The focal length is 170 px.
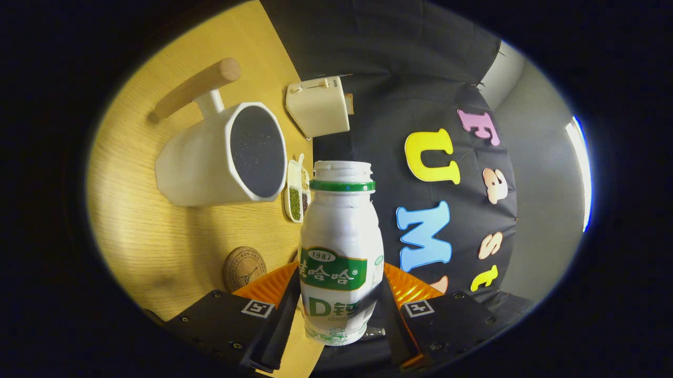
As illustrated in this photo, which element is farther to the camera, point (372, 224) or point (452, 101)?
point (452, 101)

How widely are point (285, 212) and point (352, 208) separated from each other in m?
0.291

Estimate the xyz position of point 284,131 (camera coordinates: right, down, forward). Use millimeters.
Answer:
(-140, -188, 396)

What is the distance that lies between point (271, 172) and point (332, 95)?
0.343 metres

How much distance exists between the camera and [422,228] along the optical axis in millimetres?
683

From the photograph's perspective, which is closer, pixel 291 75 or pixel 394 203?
pixel 291 75

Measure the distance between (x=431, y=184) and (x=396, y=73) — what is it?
2.389 ft

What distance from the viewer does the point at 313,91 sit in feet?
1.135

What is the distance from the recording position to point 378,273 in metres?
0.100

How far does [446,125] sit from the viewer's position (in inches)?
26.87

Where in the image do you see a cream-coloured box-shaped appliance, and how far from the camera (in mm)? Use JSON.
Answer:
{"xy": [319, 106], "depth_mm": 370}

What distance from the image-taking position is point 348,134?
720 mm

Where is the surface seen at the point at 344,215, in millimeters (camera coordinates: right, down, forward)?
(2, 12, 89)

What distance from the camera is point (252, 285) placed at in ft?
0.300

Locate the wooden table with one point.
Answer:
[157,230]

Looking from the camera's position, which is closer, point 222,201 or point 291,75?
point 222,201

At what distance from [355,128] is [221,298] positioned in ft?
2.587

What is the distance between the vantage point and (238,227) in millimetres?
200

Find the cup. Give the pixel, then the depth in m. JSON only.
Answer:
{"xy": [224, 155], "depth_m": 0.061}

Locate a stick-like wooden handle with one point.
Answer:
[197, 86]

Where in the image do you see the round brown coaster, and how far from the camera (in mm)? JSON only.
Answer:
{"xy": [244, 268], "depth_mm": 176}

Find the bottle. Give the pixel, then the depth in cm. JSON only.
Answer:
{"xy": [342, 252], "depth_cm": 8.5}

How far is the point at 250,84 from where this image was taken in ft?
0.710
